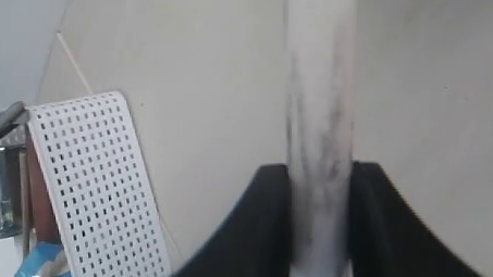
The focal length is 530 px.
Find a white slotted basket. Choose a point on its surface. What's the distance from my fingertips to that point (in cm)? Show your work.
Where the fingertips would meet: at (321, 202), depth ≈ 12.0 cm
White slotted basket: at (84, 138), depth ≈ 48.3 cm
Ahead = object depth - fingertip depth = 48.3 - 12.0 = 36.3 cm
Right of the fingertips ≈ -20.7 cm
Down from the fingertips ≈ 3.8 cm
Distance = sqrt(ahead^2 + right^2 + down^2) = sqrt(36.3^2 + (-20.7)^2 + 3.8^2) = 42.0 cm
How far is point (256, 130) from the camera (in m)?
0.40
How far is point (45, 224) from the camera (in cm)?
45.2
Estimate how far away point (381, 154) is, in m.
0.33
